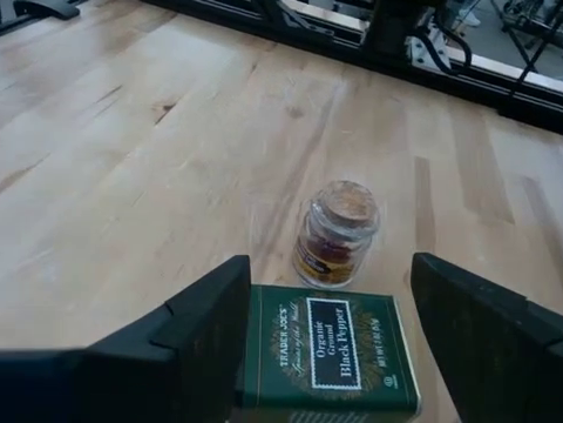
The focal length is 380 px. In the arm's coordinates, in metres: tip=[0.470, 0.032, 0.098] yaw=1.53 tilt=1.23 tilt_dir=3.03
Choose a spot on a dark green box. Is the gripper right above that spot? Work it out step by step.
Dark green box: at (326, 374)
Where the gripper would land: (284, 382)
Error right in the image ~ 0.018 m
Error up in the image ~ 0.005 m
Image right, in the arm's axes = (cos(yaw), sin(yaw)) = (cos(1.53), sin(1.53)) = (0.041, 0.999)
Image up, in the arm's axes = (-sin(yaw), cos(yaw)) = (-0.999, 0.041)
Move = error right * image right + error up * image up = 0.018 * (0.041, 0.999) + 0.005 * (-0.999, 0.041) = (-0.004, 0.018) m
Target = tip + move = (0.470, 0.032) + (-0.004, 0.018) = (0.466, 0.050) m
Length of the move = sqrt((-0.004)**2 + 0.018**2) = 0.018 m
Lined up (within 0.02 m)? 0.018 < 0.02, so yes
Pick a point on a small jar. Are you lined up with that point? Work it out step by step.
Small jar: at (339, 225)
Where the gripper would land: (284, 382)
Error right in the image ~ 0.022 m
Error up in the image ~ 0.074 m
Image right, in the arm's axes = (cos(yaw), sin(yaw)) = (cos(1.53), sin(1.53)) = (0.041, 0.999)
Image up, in the arm's axes = (-sin(yaw), cos(yaw)) = (-0.999, 0.041)
Move = error right * image right + error up * image up = 0.022 * (0.041, 0.999) + 0.074 * (-0.999, 0.041) = (-0.073, 0.025) m
Target = tip + move = (0.470, 0.032) + (-0.073, 0.025) = (0.397, 0.057) m
Length of the move = sqrt((-0.073)**2 + 0.025**2) = 0.077 m
Lined up (within 0.02 m)? 0.077 >= 0.02, so no
